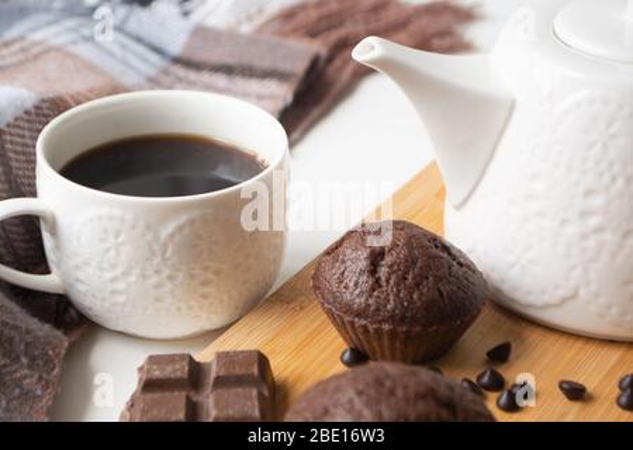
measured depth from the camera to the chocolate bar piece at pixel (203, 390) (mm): 572
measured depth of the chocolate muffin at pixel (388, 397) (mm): 528
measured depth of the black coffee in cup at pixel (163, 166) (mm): 634
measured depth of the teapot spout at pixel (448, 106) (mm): 609
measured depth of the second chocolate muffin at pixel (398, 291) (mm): 588
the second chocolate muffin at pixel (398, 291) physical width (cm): 6
